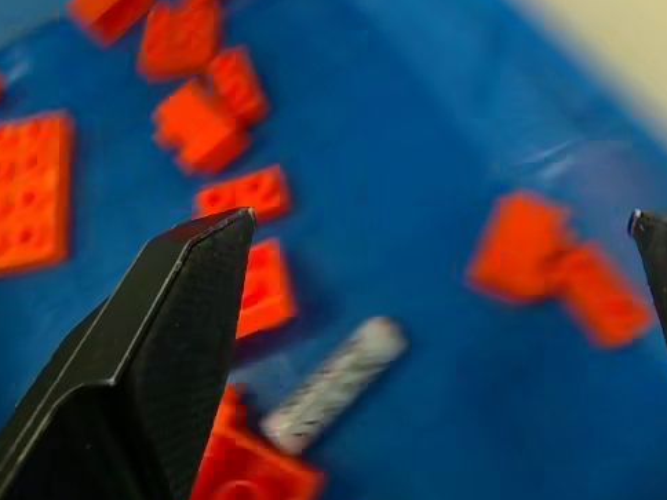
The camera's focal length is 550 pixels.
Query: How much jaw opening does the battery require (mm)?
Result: It measures about 14 mm.
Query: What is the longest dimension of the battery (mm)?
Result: Looks like 48 mm.
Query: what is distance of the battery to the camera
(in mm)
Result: Around 157 mm.
